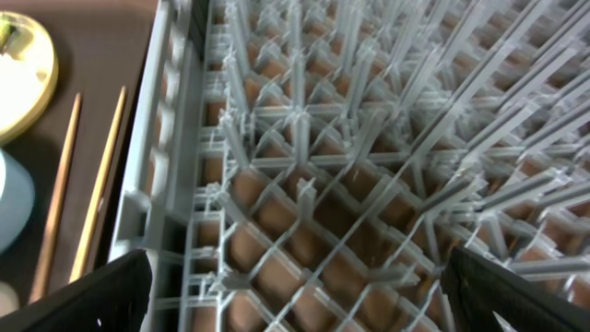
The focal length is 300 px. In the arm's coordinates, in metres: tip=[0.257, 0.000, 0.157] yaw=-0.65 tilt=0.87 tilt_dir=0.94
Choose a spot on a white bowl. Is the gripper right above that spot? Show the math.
White bowl: at (17, 189)
Going straight down, the gripper lands at: (297, 292)
Error right in the image: about -0.241 m
Error up in the image: about 0.079 m
Image right, in the arm's axes = (cos(yaw), sin(yaw)) = (cos(-0.65), sin(-0.65)) = (0.796, -0.605)
Image up, in the arm's axes = (-sin(yaw), cos(yaw)) = (0.605, 0.796)
Move = error right * image right + error up * image up = -0.241 * (0.796, -0.605) + 0.079 * (0.605, 0.796) = (-0.144, 0.209) m
Target = tip + move = (0.257, 0.000) + (-0.144, 0.209) = (0.113, 0.209) m
Distance to move = sqrt((-0.144)^2 + 0.209^2) = 0.254 m
Lined up (within 0.02 m)? 0.254 >= 0.02, so no
